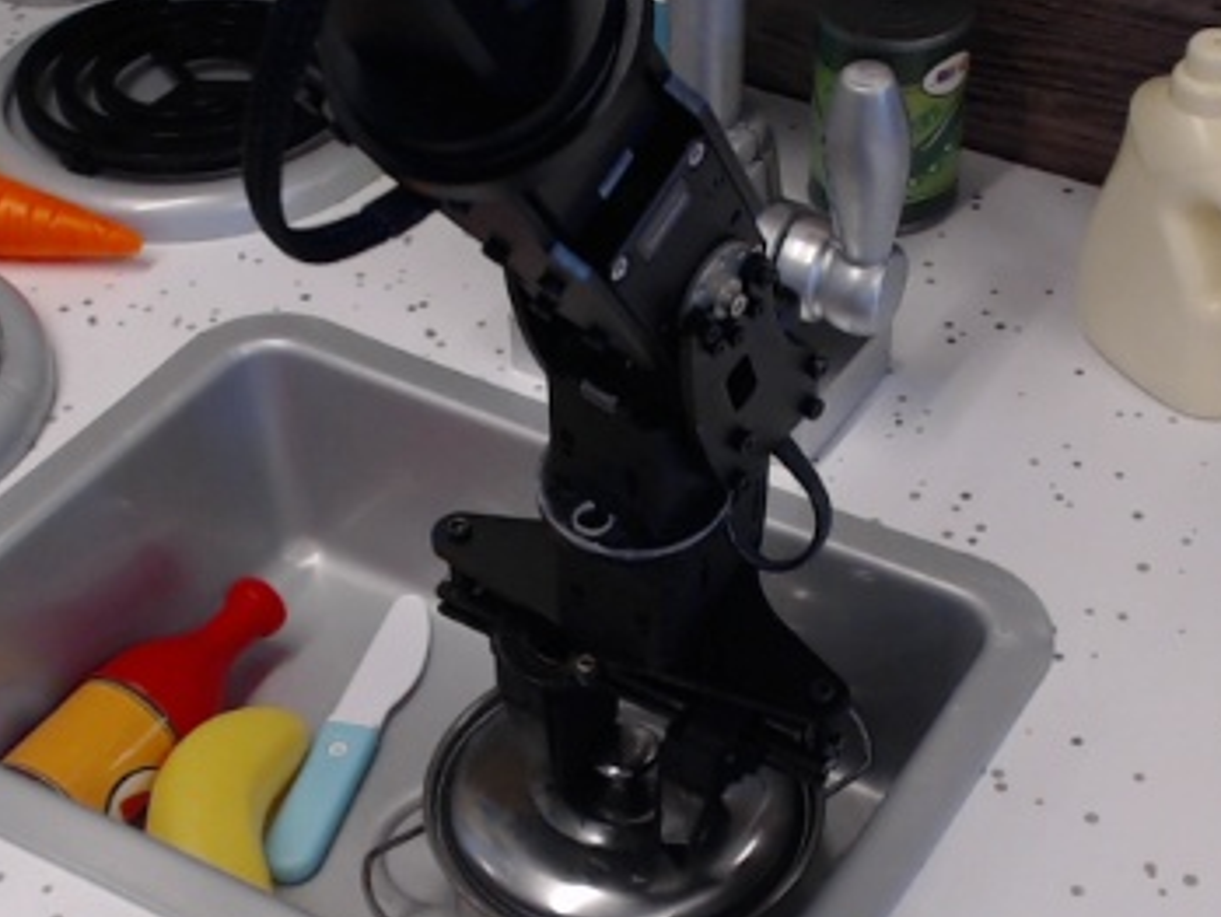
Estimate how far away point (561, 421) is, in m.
0.419
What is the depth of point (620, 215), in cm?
35.1
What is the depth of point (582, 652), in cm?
48.8
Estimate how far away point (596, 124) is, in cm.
30.6
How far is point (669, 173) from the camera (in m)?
0.350
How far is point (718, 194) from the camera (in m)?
0.363
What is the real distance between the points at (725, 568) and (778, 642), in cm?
2.0
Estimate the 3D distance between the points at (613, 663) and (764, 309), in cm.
10.4
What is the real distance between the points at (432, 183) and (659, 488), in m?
0.114
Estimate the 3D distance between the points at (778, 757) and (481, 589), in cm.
8.2
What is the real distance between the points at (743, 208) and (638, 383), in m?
0.044
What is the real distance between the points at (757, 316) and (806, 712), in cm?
10.1
